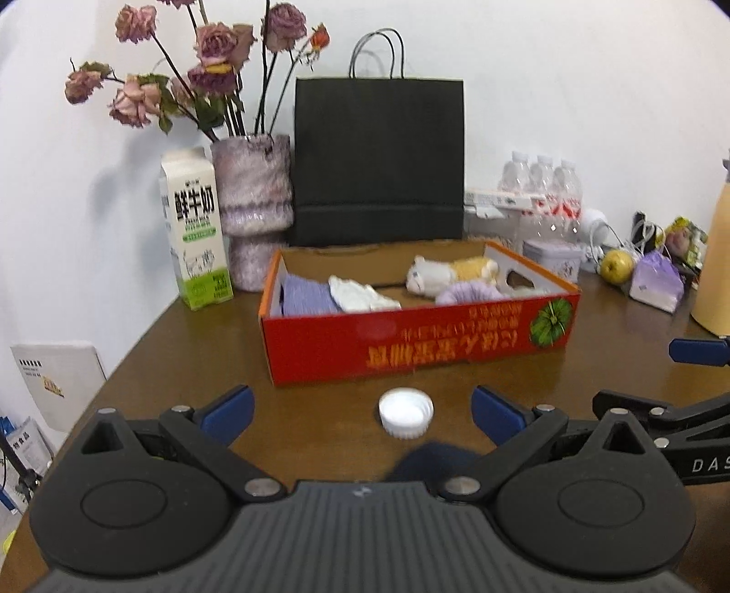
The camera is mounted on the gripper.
Find the black paper bag and give the pixel.
x=379, y=160
Would the white bottle cap at pixel x=405, y=413 make it through a 8 centimeters-wide passage? Return a boolean.
True
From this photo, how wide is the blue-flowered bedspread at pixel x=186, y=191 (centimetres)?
I don't see the blue-flowered bedspread anywhere in the frame.
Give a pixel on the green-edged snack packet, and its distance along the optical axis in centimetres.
I can't answer that: there isn't a green-edged snack packet in the photo.
